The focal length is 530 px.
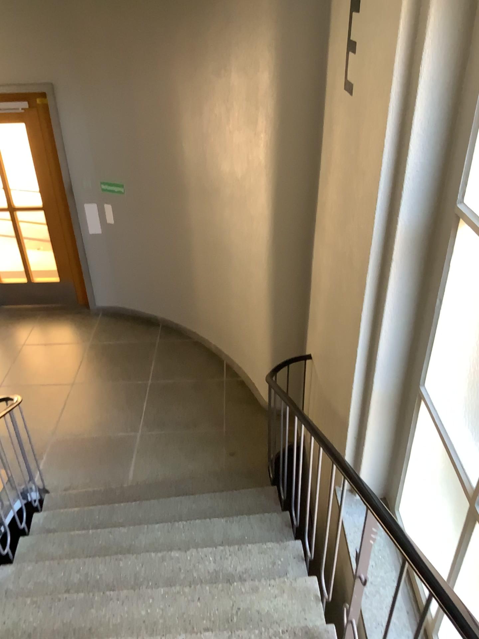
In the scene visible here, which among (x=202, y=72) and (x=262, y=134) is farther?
(x=202, y=72)

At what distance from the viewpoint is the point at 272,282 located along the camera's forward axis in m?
4.00

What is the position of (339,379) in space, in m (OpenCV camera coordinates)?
(0.62, 0.41, 3.28)

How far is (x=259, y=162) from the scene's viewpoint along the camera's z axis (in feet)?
12.4

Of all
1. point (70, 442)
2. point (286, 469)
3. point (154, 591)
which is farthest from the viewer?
point (70, 442)

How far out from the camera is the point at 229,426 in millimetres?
4562

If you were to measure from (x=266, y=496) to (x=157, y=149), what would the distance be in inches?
127

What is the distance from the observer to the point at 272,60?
332cm

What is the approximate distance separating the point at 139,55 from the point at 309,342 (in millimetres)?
2964

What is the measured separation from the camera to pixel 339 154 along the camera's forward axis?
10.0 ft

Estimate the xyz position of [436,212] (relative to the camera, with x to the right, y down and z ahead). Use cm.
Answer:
(76, -39, 205)

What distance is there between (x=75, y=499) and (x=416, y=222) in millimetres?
2864

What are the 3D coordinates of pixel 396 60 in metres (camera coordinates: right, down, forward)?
(0.56, -0.90, 1.89)

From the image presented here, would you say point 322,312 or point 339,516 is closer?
point 339,516

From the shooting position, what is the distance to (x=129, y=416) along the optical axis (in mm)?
4719

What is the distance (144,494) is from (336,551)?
1.82 meters

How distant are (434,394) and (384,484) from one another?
0.73 metres

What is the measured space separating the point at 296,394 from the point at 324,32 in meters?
2.41

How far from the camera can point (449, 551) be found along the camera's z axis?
2.02 meters

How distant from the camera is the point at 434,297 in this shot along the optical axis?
214 centimetres

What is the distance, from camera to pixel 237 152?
4020 mm

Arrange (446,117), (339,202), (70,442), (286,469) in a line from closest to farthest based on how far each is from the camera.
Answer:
(446,117) < (339,202) < (286,469) < (70,442)
